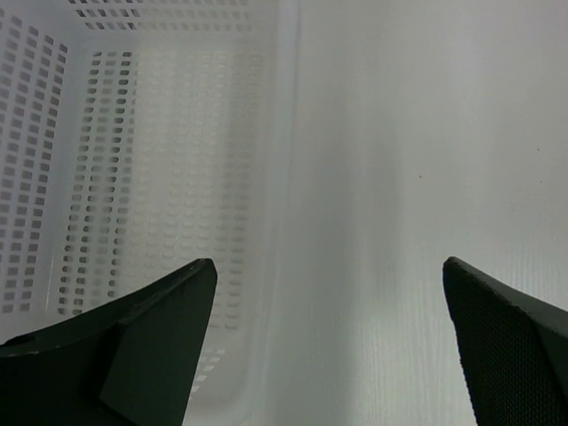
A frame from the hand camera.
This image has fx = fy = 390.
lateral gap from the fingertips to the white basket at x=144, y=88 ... Left 17.4 centimetres.
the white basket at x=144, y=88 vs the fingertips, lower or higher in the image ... Higher.
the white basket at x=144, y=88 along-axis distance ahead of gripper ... 25.1 centimetres.
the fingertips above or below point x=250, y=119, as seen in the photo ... Below.
